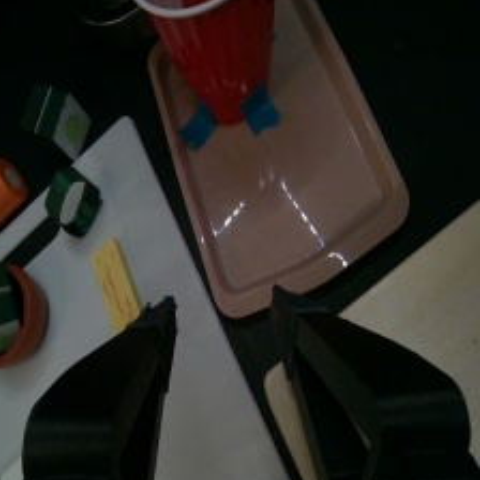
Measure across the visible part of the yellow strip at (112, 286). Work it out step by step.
Real span ≈ 2.8 cm
Opposite edges: (101, 290), (132, 279)
Apparent span = sqrt((132 - 101)^2 + (290 - 279)^2) = 33 px
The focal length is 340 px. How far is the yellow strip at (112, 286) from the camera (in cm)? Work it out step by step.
Depth = focal length * real span / apparent span = 340 * 2.8 / 33 = 28.8 cm
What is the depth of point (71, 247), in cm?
31.4
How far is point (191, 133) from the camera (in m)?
0.29
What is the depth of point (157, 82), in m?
0.30
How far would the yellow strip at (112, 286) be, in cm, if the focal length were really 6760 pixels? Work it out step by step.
Depth = focal length * real span / apparent span = 6760 * 2.8 / 33 = 573.6 cm
